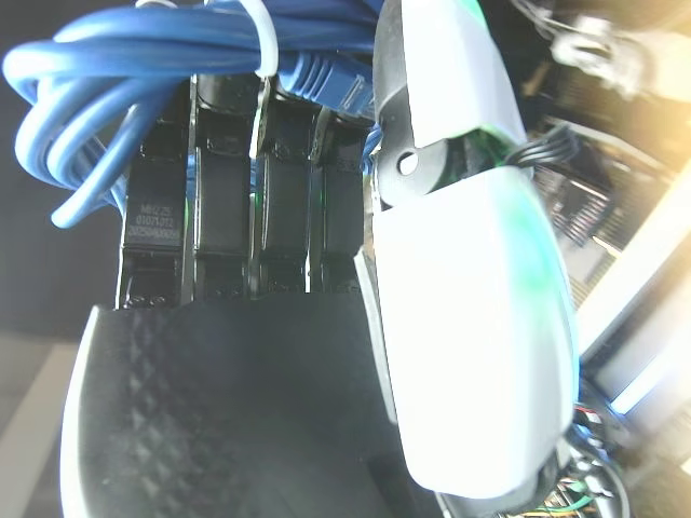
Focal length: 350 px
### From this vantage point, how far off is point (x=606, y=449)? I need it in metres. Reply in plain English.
Point (x=606, y=449) appears at a camera distance of 0.325 m.

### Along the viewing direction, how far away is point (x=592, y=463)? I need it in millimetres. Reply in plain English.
The camera sees point (x=592, y=463) at a depth of 266 mm.

